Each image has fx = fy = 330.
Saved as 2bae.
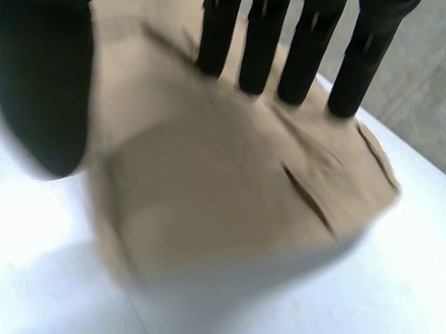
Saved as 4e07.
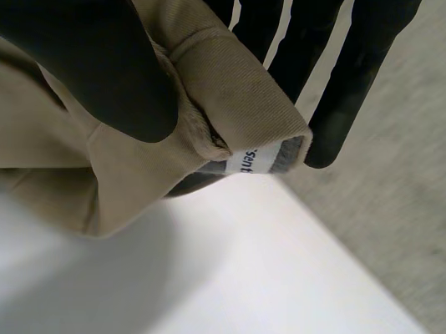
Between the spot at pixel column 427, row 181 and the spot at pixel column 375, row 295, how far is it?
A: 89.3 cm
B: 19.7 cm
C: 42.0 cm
B
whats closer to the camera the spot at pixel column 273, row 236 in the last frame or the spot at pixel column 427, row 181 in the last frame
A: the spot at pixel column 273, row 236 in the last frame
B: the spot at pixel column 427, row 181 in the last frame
A
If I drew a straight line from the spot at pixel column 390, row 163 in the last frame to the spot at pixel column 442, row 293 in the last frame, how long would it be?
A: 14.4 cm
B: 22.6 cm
B
